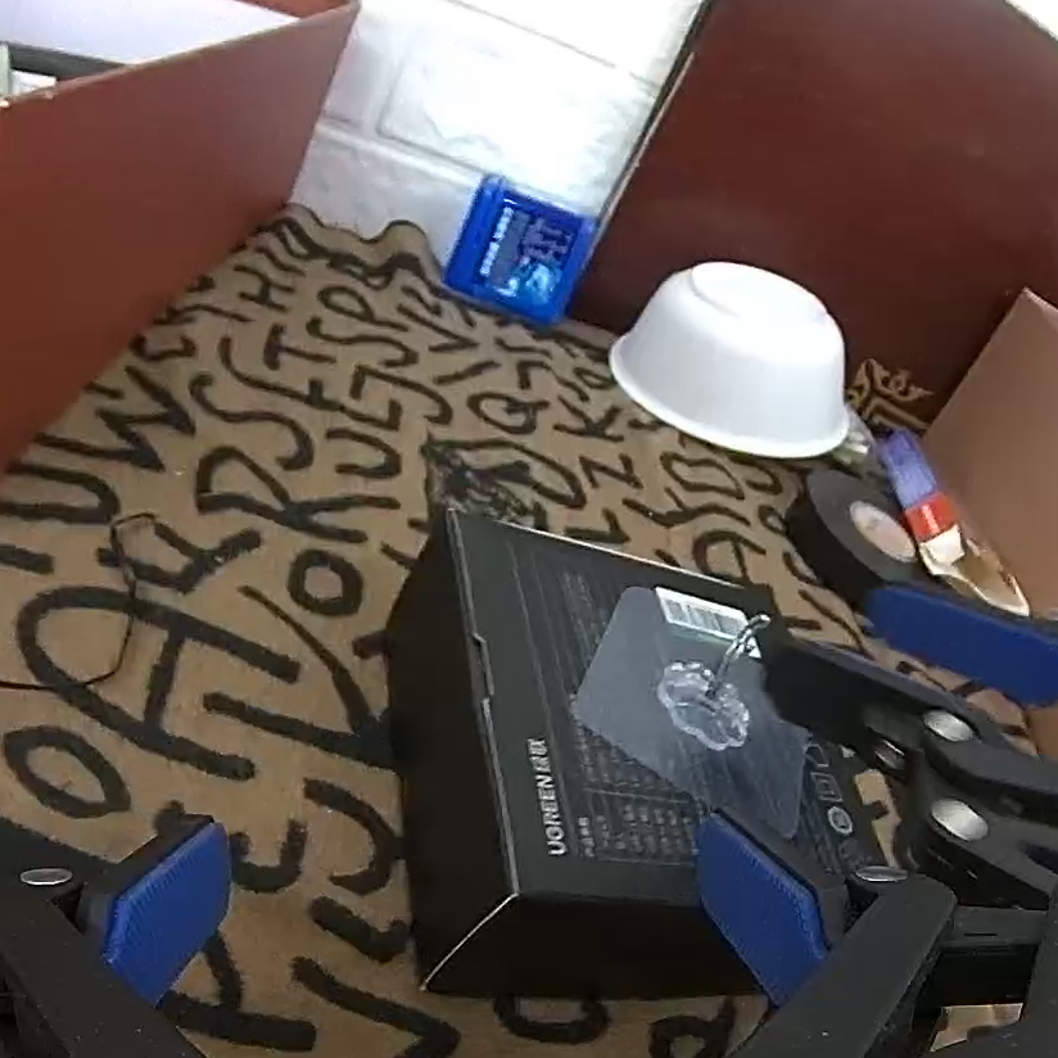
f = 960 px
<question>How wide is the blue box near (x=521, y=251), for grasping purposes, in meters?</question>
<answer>0.056</answer>
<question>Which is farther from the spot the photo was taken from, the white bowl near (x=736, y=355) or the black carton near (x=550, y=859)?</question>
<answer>white bowl</answer>
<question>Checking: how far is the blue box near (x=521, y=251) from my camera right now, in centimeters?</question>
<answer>41.1</answer>
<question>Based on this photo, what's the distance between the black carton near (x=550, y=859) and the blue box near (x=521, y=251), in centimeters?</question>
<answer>32.1</answer>
